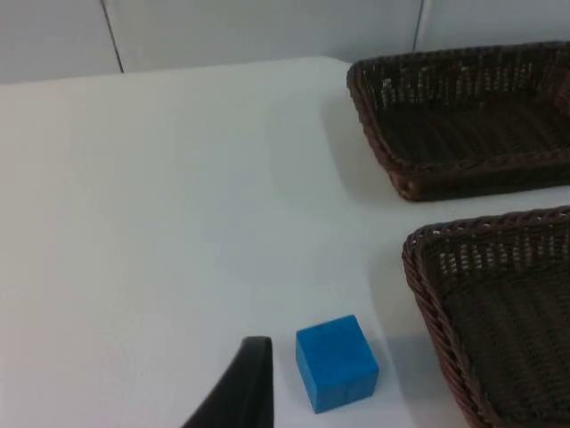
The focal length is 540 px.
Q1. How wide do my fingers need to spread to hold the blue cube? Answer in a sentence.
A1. In reality, the blue cube is 5.9 centimeters wide.

